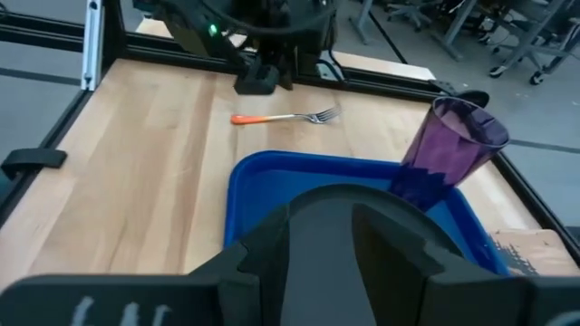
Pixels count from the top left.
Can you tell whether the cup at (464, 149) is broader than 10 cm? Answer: no
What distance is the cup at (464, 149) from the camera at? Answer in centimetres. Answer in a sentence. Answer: The distance from the camera to the cup at (464, 149) is 30.9 cm.
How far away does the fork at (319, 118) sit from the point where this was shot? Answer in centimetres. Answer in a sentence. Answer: The fork at (319, 118) has a depth from the camera of 52.9 cm.
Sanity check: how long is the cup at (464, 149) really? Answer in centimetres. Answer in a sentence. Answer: The maximum extent of the cup at (464, 149) is roughly 14.7 cm.
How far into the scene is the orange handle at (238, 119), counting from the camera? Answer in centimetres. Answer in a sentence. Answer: The camera is separated from the orange handle at (238, 119) by 47.6 cm.
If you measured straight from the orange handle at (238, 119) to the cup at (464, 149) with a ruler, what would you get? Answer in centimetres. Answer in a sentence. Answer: Going straight from the orange handle at (238, 119) to the cup at (464, 149) covers 32.2 cm.
